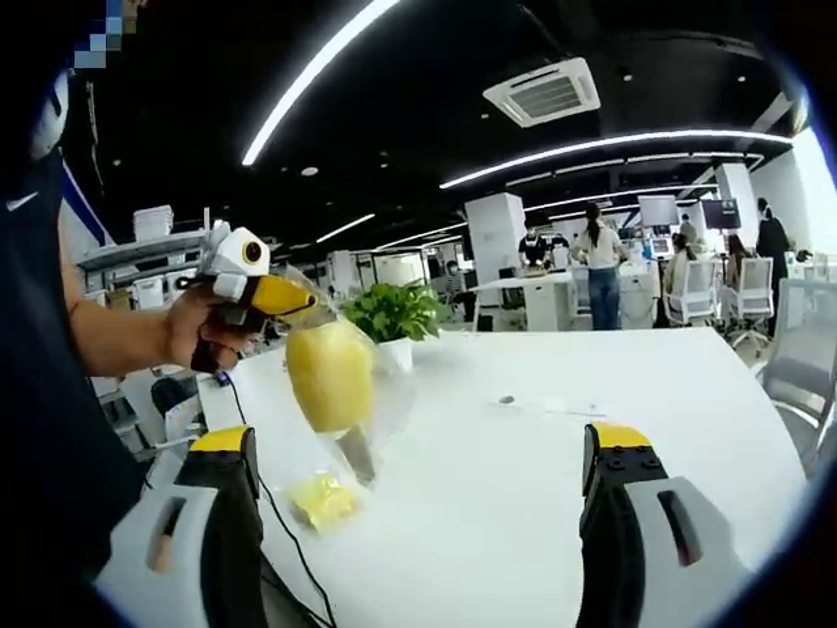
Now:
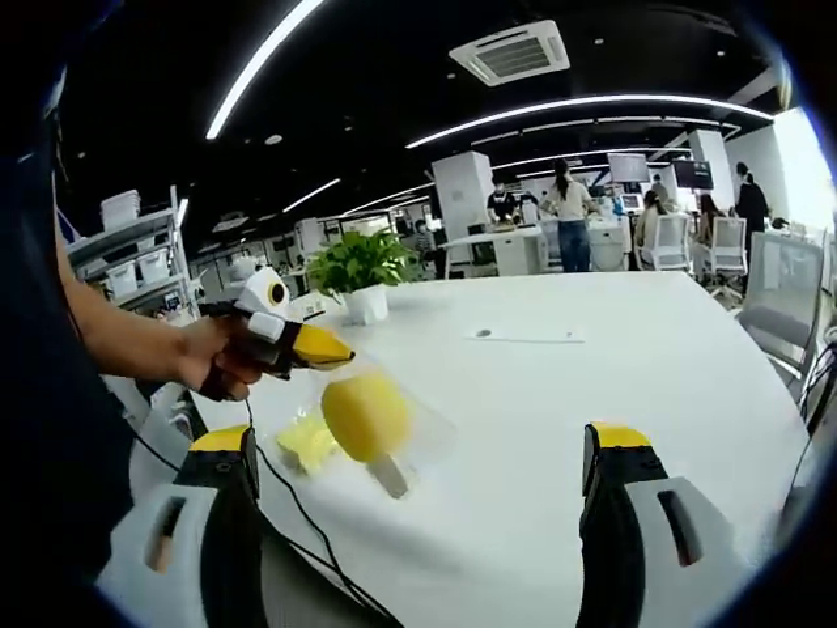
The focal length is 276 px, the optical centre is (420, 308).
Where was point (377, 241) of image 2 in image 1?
[406, 293]
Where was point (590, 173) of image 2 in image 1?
[620, 214]
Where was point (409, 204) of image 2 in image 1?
[442, 243]
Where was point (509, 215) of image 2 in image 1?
[540, 260]
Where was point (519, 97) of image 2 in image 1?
[552, 138]
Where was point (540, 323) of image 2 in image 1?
[565, 391]
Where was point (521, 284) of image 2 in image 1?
[547, 342]
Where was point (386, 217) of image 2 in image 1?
[418, 255]
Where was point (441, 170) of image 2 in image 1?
[474, 211]
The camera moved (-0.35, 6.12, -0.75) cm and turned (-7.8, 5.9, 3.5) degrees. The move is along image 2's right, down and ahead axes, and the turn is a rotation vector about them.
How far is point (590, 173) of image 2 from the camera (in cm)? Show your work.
In image 1: (620, 214)
Lens distortion: too large to triangulate
Estimated depth ≈ 546.3 cm
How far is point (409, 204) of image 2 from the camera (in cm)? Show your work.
In image 1: (442, 243)
Lens distortion: small
Without the rotation = (442, 243) rotated by (7.8, -5.9, -3.5) degrees = (408, 202)
Parallax in y = 202 − 204 = -2 px, too small to triangulate
Estimated depth ≈ 580.0 cm
